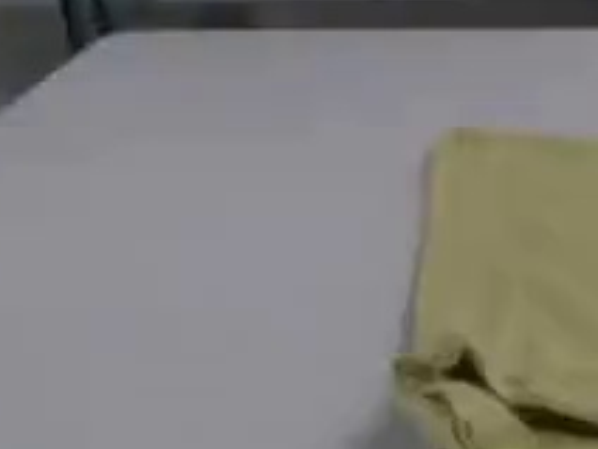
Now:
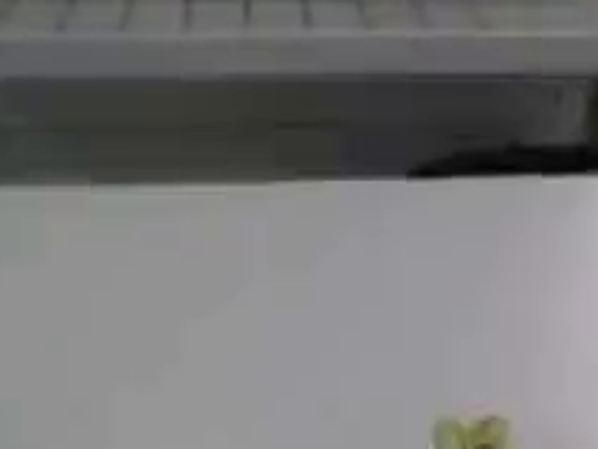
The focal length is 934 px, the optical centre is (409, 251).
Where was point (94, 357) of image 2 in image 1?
[349, 94]
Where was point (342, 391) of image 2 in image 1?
[473, 110]
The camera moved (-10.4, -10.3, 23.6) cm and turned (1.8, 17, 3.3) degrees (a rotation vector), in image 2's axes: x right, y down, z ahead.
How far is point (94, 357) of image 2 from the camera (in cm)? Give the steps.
Match in image 1: (349, 94)
Lens distortion: small
Without the rotation = (349, 94) rotated by (-1.8, -17, -3.3) degrees = (49, 127)
Parallax in y = 127 - 357 = -230 px
Pixels from centre = 127 - 251 = -124 px
Depth = (focal length * move down - pixels from centre * move ahead) / parallax = (934 * (-10.3) - (-124) * 23.6) / (-230) = (-9620.2 - (-2926.4)) / (-230) = -6693.8 / (-230) = 29.1 cm
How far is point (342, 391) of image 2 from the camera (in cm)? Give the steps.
Match in image 1: (473, 110)
Lens distortion: small
Without the rotation = (473, 110) rotated by (-1.8, -17, -3.3) degrees = (185, 142)
Parallax in y = 142 - 391 = -249 px
Pixels from centre = 142 - 251 = -109 px
Depth = (focal length * move down - pixels from centre * move ahead) / parallax = (934 * (-10.3) - (-109) * 23.6) / (-249) = (-9620.2 - (-2572.4)) / (-249) = -7047.8 / (-249) = 28.3 cm
